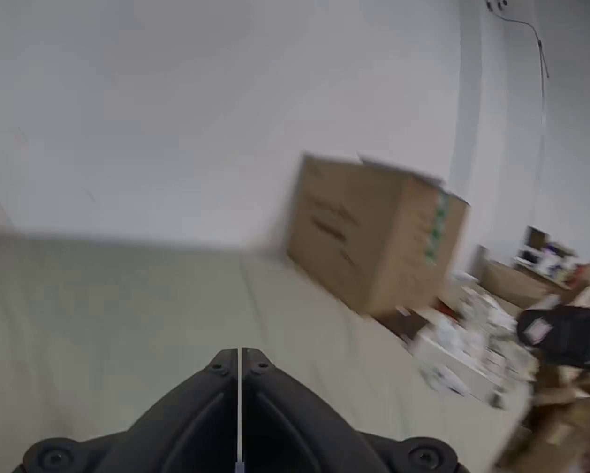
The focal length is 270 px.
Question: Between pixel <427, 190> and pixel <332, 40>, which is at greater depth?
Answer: Pixel <332, 40>.

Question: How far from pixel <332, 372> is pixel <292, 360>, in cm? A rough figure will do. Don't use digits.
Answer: Ten centimetres.

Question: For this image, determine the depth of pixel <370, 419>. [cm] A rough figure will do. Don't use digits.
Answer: Forty-three centimetres.

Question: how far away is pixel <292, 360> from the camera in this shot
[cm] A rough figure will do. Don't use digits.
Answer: Fifty-six centimetres.

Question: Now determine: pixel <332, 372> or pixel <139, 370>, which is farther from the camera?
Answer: Pixel <332, 372>.

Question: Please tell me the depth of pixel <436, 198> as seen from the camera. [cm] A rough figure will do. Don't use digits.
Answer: Eighty-eight centimetres.

